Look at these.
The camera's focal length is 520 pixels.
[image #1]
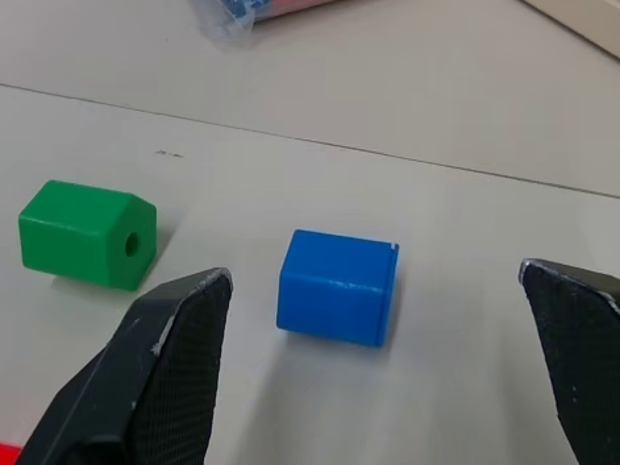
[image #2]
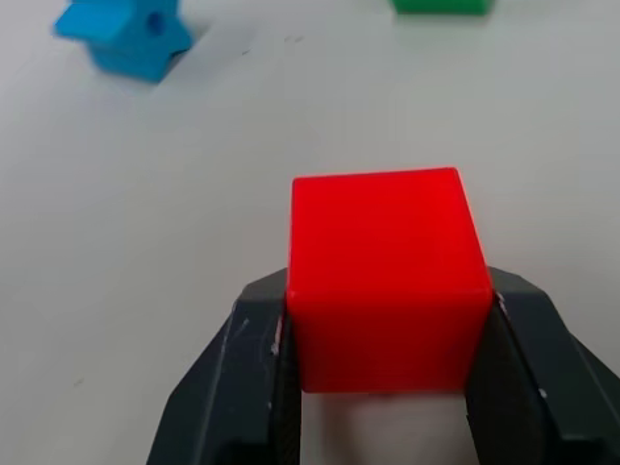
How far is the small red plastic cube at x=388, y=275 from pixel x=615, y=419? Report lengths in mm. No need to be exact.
33 millimetres.
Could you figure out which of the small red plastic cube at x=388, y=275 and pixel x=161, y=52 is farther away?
Pixel x=161, y=52.
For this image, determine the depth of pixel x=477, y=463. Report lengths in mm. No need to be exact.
83 millimetres.
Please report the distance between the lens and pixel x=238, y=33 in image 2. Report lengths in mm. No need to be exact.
190 millimetres.
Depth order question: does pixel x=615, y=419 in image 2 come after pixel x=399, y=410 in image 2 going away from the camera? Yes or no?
No.
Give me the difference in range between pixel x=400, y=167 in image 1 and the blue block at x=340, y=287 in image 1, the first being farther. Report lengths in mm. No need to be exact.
68 millimetres.
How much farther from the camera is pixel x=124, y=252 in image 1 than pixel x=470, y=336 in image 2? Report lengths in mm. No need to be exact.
78 millimetres.
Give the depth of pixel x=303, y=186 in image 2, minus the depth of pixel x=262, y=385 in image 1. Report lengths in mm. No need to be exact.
-52 millimetres.
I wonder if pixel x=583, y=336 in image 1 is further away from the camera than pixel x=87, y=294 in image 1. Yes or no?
No.
